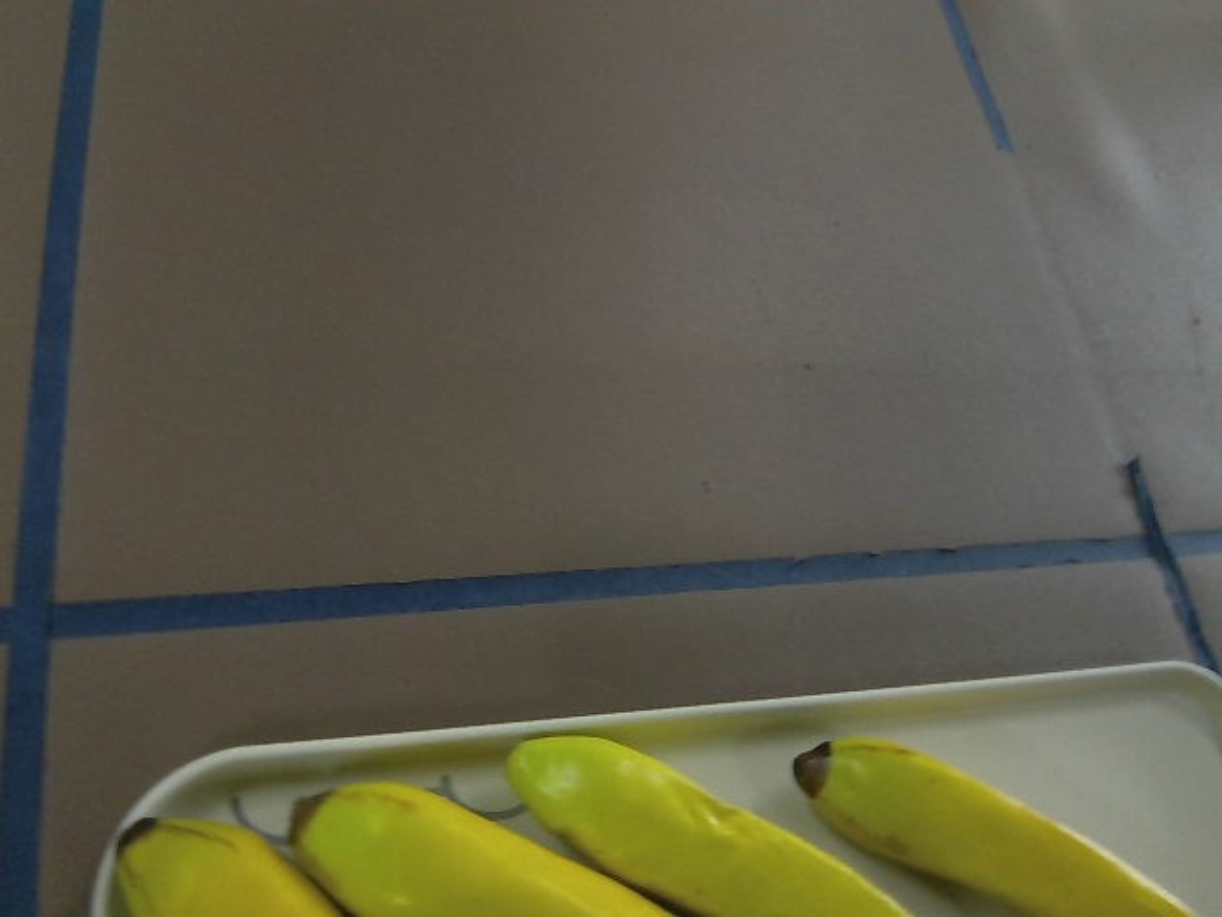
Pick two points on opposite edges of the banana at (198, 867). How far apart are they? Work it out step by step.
Physical size: about 3.9 cm
Edges: (117, 867), (293, 867)
Size in pixels = 293 - 117 = 176 px
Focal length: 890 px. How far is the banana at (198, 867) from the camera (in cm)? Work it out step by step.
Depth = focal length * physical size / size in pixels = 890 * 3.9 / 176 = 19.7 cm
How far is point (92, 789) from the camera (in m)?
0.23
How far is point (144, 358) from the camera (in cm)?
27.4
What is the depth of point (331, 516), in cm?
27.1
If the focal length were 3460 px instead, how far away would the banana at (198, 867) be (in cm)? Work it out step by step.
Depth = focal length * physical size / size in pixels = 3460 * 3.9 / 176 = 76.7 cm
